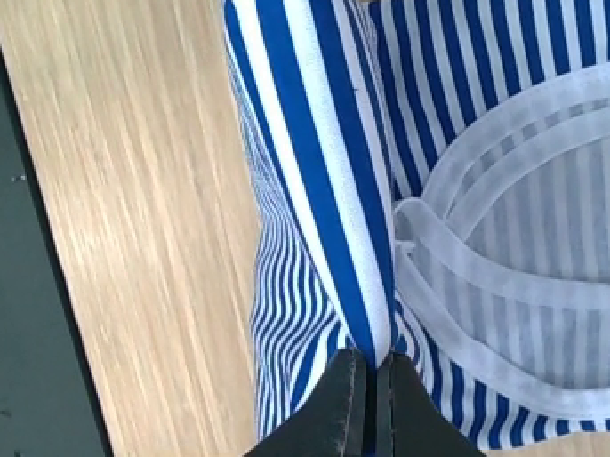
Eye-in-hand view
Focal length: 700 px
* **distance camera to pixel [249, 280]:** 12.8 in
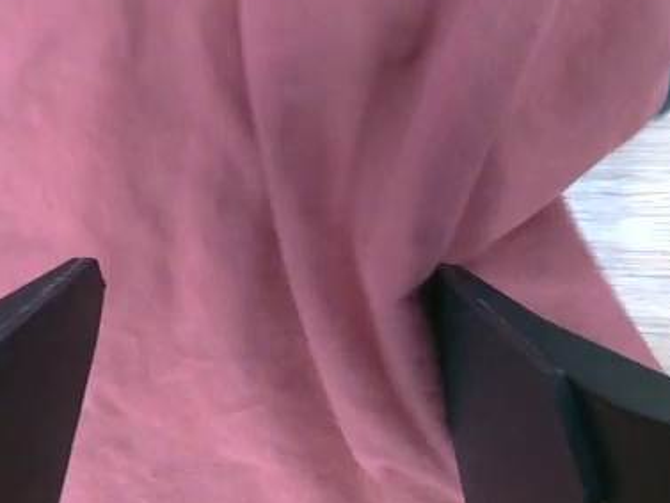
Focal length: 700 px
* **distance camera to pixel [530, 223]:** 6.6 in
